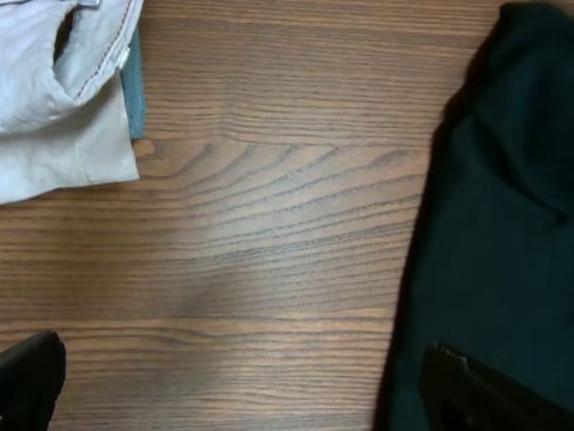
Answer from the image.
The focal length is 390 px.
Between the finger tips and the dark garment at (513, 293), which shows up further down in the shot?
In the shot, the finger tips appear further down.

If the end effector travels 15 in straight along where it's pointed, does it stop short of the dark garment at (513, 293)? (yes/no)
no

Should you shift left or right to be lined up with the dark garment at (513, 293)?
From what I can see, right.

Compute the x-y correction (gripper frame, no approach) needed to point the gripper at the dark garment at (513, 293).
You'd move 8.0 in to the right and 4.3 in down.

